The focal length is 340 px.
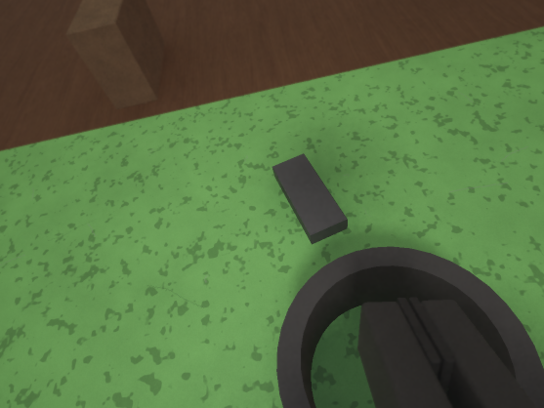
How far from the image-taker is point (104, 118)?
1.534 m

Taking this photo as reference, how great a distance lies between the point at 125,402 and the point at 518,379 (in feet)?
0.592

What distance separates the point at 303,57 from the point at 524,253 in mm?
1527

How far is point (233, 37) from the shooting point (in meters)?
1.757

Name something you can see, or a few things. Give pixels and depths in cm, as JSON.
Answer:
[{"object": "block", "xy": [310, 199], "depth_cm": 21.9}]

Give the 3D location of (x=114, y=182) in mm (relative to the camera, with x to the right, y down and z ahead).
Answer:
(-129, -18, 280)

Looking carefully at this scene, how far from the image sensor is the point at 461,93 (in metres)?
0.268

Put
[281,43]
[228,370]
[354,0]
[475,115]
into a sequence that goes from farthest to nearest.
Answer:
[354,0] → [281,43] → [475,115] → [228,370]

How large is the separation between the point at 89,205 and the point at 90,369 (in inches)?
4.99

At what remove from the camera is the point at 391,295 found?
0.569 feet

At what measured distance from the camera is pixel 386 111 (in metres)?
0.271

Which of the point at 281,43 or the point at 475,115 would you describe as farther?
the point at 281,43

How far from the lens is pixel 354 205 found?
0.225 meters

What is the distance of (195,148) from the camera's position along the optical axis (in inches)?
11.27

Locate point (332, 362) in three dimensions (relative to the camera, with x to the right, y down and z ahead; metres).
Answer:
(0.031, 0.082, 0.172)

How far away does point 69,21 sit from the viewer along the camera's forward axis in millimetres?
2253

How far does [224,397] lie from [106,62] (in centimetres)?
152.0

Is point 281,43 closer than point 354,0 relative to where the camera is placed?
Yes
